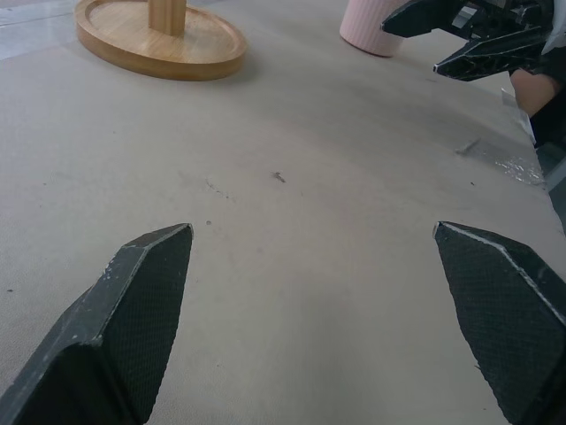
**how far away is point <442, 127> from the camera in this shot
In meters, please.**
0.304

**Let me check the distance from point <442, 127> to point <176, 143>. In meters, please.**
0.232

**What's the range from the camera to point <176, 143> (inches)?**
7.4

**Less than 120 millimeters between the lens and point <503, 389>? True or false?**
True

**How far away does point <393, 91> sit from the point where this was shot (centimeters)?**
33.3

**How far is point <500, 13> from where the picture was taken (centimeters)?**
24.7

